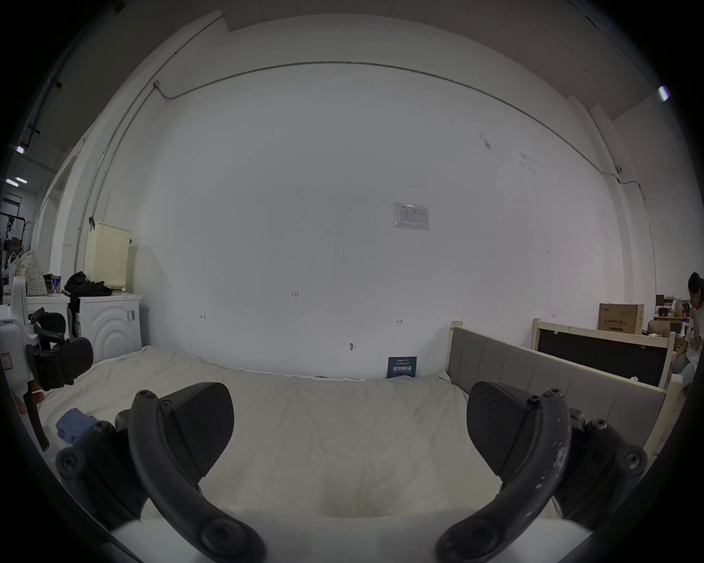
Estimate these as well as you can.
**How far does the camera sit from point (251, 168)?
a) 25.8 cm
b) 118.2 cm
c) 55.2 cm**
b

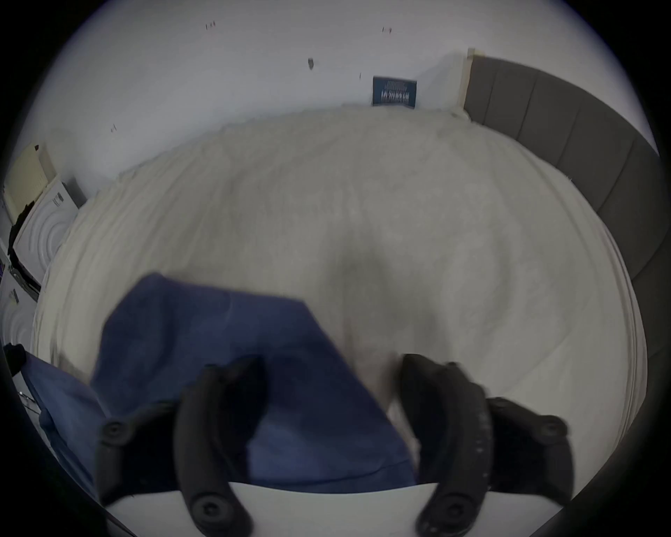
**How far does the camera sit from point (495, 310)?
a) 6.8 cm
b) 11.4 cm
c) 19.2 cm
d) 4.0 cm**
b

